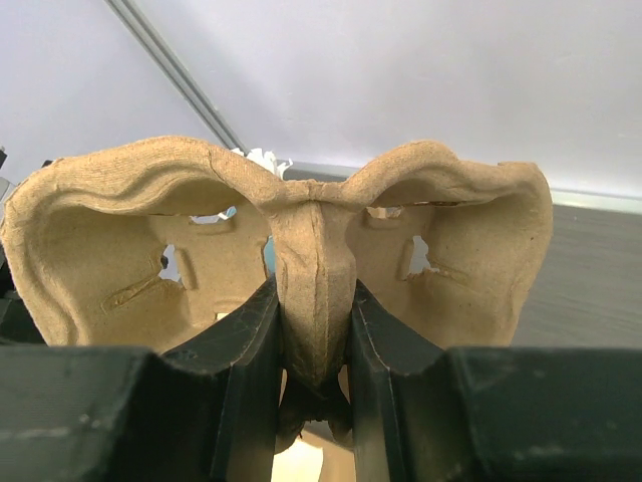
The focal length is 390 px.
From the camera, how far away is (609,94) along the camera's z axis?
0.448 m

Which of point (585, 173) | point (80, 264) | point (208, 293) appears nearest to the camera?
point (80, 264)

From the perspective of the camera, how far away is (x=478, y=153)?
0.623 metres

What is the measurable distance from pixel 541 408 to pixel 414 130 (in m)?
0.661

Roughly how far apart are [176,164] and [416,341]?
0.238 ft

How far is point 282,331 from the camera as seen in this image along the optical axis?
0.369 feet

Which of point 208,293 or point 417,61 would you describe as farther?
point 417,61

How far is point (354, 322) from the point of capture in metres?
0.100

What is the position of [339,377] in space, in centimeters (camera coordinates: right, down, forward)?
(0.5, 4.0, 11.6)

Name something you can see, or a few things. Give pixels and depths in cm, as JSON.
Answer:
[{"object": "pulp cup tray", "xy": [141, 231], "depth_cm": 15.1}]

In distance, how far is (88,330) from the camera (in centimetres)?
13.8

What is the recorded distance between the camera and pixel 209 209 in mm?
138

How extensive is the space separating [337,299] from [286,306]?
1.4cm

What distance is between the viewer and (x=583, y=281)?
1.654 ft

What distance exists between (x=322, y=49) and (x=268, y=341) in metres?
0.592

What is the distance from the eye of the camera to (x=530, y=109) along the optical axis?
1.683 ft

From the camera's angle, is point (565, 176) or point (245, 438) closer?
point (245, 438)

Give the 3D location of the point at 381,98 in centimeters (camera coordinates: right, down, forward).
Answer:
(9.4, -22.6, 62.6)
